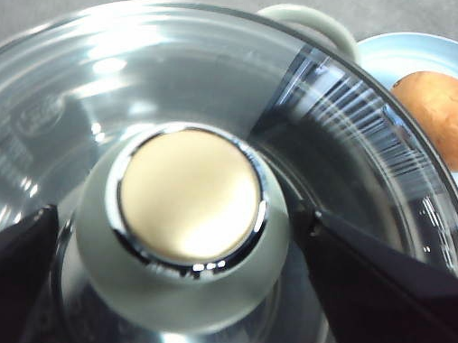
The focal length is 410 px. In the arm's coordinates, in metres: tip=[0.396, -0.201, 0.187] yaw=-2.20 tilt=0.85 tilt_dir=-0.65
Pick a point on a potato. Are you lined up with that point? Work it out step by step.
Potato: pixel (428, 94)
Going straight down, the gripper lands at: (177, 215)
Error right in the image ≈ 0.188 m
Error up in the image ≈ 0.129 m
Image right, in the arm's axes = (cos(yaw), sin(yaw)) = (cos(-2.20), sin(-2.20)) = (-0.589, -0.808)
Image up, in the arm's axes = (-sin(yaw), cos(yaw)) = (0.808, -0.589)
Move = error right × image right + error up × image up = 0.188 × (-0.589, -0.808) + 0.129 × (0.808, -0.589) = (-0.006, -0.228) m
Goal = tip + move = (0.396, -0.201) + (-0.006, -0.228) = (0.390, -0.429) m
Length of the move = √((-0.006)² + (-0.228)²) = 0.228 m
Lined up (within 0.02 m)? 0.228 ≥ 0.02, so no
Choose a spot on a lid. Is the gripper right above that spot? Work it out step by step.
Lid: pixel (11, 141)
Going straight down, the gripper lands at: (177, 215)
Error right in the image ≈ -0.079 m
Error up in the image ≈ 0.053 m
Image right, in the arm's axes = (cos(yaw), sin(yaw)) = (cos(-2.20), sin(-2.20)) = (-0.589, -0.808)
Image up, in the arm's axes = (-sin(yaw), cos(yaw)) = (0.808, -0.589)
Move = error right × image right + error up × image up = -0.079 × (-0.589, -0.808) + 0.053 × (0.808, -0.589) = (0.089, 0.033) m
Goal = tip + move = (0.396, -0.201) + (0.089, 0.033) = (0.485, -0.168) m
Length of the move = √(0.089² + 0.033²) = 0.095 m
Lined up (within 0.02 m)? 0.095 ≥ 0.02, so no
